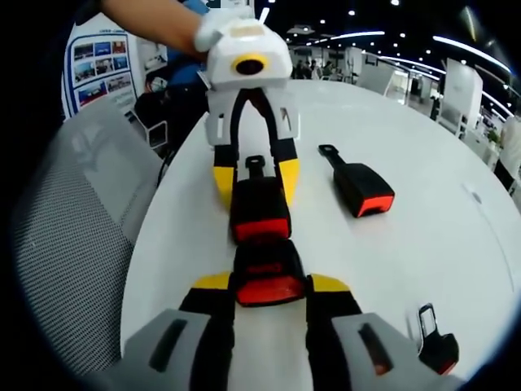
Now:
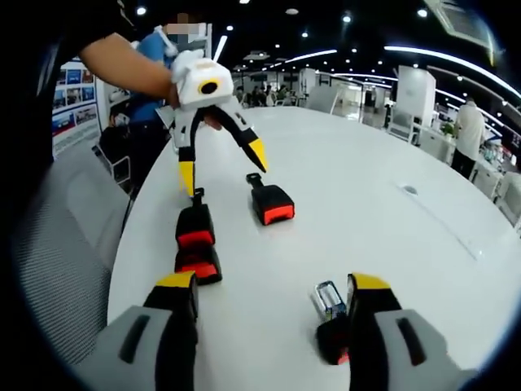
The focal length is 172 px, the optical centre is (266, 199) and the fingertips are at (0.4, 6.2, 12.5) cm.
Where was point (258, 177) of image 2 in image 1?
[334, 151]
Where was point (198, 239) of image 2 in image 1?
[270, 230]
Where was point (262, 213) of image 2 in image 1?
[360, 201]
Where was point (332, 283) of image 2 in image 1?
[432, 306]
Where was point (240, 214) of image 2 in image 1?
[319, 196]
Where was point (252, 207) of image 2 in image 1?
[336, 189]
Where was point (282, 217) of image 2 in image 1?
[378, 208]
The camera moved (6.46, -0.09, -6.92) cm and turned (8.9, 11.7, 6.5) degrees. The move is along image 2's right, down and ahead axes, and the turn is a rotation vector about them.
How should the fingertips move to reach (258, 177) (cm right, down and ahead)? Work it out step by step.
In image 1: (334, 151)
Lens distortion: too large to triangulate
Depth by eye ≈ 34.6 cm
Right of the camera = (x - centre x) · depth / focal length = (258 - 266) · 34.6 / 172 = -1.6 cm
Down from the camera = (y - centre y) · depth / focal length = (177 - 199) · 34.6 / 172 = -4.4 cm
Offset = (right, down, depth) - fingertips = (-1.6, -4.4, 34.6) - (0.4, 6.2, 12.5) = (-2.0, -10.6, 22.1) cm
Between the fingers? no
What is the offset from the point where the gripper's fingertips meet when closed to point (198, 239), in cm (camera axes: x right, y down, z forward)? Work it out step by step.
In image 1: (270, 230)
Lens distortion: too large to triangulate
Depth by eye ≈ 19.8 cm
Right of the camera ≈ -8.5 cm
Down from the camera ≈ 4.9 cm
Offset = (right, down, depth) - fingertips = (-8.5, 4.9, 19.8) - (0.4, 6.2, 12.5) = (-8.9, -1.3, 7.3) cm
Between the fingers? no
